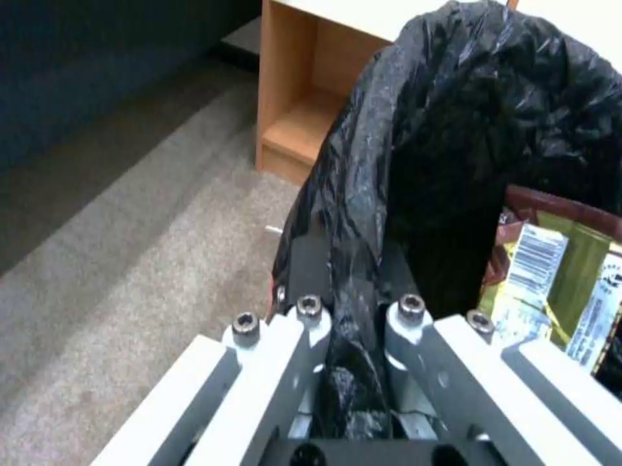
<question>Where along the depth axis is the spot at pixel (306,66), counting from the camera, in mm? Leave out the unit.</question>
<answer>810</answer>
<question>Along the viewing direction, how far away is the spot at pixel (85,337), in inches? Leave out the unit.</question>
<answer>17.1</answer>
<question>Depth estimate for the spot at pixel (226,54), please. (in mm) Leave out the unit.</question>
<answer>1043</answer>
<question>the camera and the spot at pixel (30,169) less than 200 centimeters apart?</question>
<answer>Yes.</answer>
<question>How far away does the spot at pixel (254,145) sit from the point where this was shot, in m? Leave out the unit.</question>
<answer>0.776</answer>
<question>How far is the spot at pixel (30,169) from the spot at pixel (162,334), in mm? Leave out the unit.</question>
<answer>425</answer>
